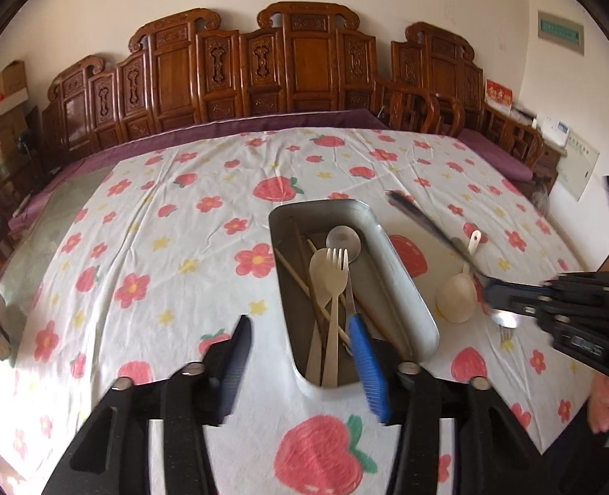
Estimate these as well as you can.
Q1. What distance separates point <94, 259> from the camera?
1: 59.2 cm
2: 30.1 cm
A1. 2: 30.1 cm

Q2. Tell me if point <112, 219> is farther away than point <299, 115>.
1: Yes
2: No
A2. 2: No

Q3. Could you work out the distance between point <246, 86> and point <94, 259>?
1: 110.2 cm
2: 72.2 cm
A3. 1: 110.2 cm

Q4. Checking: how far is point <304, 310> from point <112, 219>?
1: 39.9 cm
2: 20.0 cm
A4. 1: 39.9 cm

